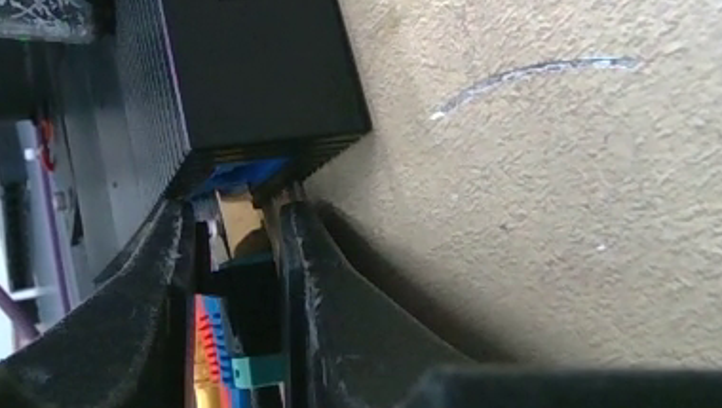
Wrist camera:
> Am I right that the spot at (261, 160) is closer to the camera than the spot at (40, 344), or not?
no
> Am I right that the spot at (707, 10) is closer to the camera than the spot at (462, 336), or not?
yes
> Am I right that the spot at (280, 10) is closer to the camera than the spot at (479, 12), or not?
no
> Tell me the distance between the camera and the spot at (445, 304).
11.7 cm
